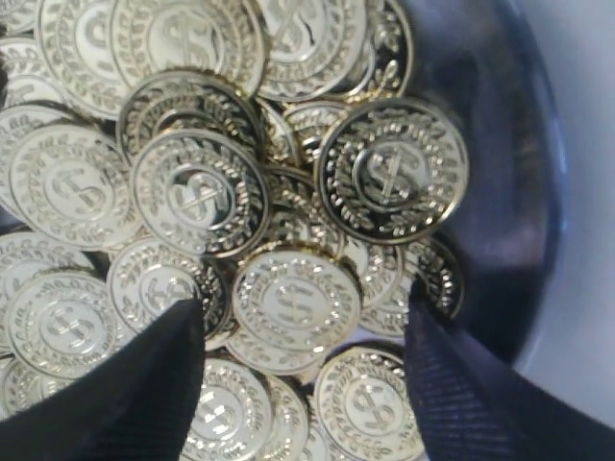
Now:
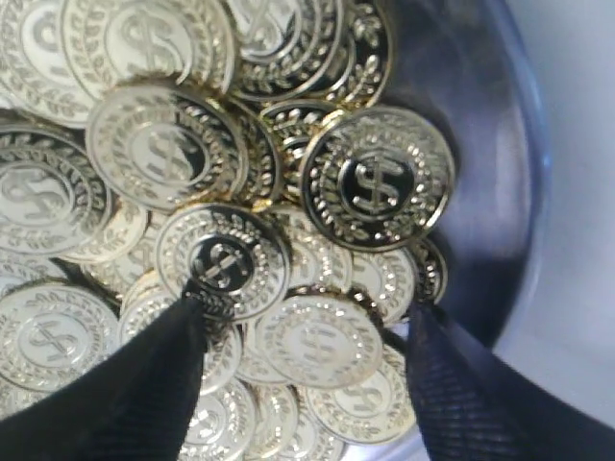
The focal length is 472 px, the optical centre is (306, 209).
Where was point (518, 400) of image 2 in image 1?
on the gripper
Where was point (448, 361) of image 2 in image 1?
on the gripper
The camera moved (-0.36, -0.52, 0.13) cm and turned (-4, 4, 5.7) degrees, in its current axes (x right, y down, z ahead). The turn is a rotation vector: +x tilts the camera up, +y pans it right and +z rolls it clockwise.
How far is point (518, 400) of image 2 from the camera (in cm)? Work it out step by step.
In image 1: it moves with the camera, so can't triangulate
Estimated depth ≈ 7.5 cm
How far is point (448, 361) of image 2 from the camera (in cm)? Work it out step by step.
In image 1: it moves with the camera, so can't triangulate
Estimated depth ≈ 9.1 cm
